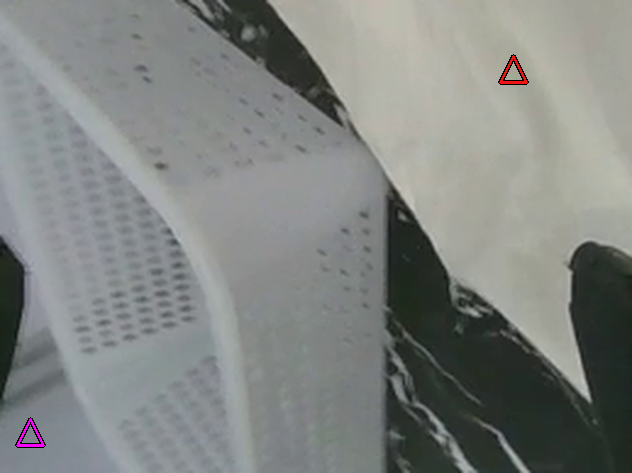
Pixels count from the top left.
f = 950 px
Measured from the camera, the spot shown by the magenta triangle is 662 mm away.
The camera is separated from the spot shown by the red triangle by 294 mm.
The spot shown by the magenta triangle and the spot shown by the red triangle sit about 485 mm from each other.
